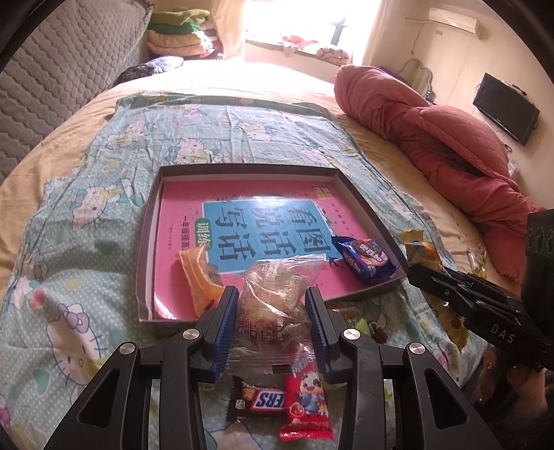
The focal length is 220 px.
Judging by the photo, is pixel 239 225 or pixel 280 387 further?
pixel 239 225

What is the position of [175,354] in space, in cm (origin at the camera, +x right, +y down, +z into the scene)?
(-3.6, 4.5, 6.2)

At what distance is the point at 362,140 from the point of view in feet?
2.05

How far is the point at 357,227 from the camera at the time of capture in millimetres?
317

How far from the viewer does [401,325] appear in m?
0.21

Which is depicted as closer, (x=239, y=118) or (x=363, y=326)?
(x=363, y=326)

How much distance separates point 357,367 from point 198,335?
60 millimetres

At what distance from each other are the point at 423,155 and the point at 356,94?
327 millimetres

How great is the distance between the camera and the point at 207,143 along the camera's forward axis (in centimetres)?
39.7

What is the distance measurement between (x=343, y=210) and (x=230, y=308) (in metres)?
0.28

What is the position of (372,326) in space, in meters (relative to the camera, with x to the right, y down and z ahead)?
(0.098, 0.102, 0.192)

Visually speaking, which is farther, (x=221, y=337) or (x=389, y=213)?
(x=389, y=213)

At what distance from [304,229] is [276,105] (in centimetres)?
51.0

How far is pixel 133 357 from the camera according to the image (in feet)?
0.18

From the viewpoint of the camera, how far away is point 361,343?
0.226 feet

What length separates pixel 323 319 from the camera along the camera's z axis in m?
0.09

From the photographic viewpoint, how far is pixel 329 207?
337 millimetres

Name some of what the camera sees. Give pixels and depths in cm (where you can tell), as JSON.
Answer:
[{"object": "shallow brown box", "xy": [148, 220], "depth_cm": 21.6}, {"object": "teal cartoon-print sheet", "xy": [82, 206]}, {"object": "red quilt", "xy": [439, 141], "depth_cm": 56.8}, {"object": "orange packet", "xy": [198, 277], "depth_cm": 17.9}, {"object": "red packet", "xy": [307, 405], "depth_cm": 11.3}, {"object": "blue cookie packet", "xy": [366, 259], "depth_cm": 23.8}]
